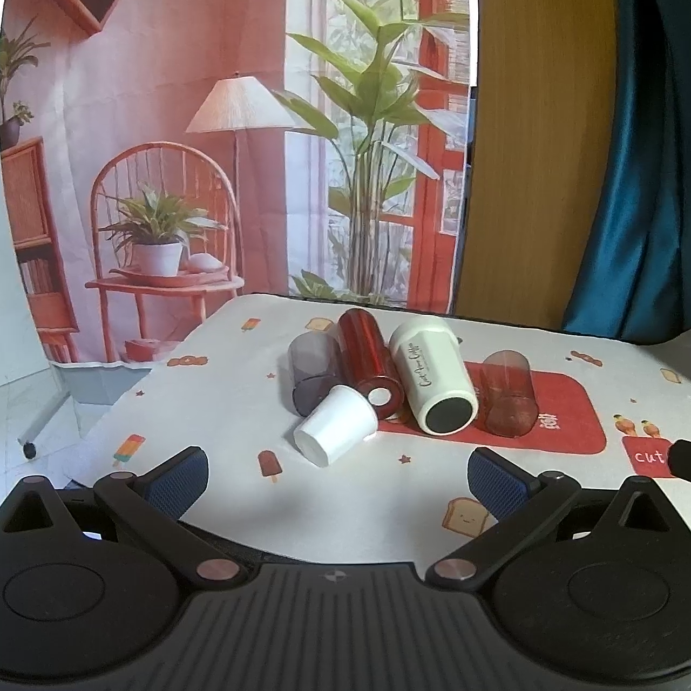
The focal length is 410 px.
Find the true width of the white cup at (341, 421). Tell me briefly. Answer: I'd estimate 5.5 centimeters.
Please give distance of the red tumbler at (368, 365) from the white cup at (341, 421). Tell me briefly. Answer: ~10.0 centimeters
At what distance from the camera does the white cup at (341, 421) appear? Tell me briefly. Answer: Around 39.1 centimeters.
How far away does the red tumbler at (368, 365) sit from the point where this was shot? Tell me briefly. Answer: It's 47.0 centimeters away.
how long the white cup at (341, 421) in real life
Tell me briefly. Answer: Roughly 8.4 centimeters.
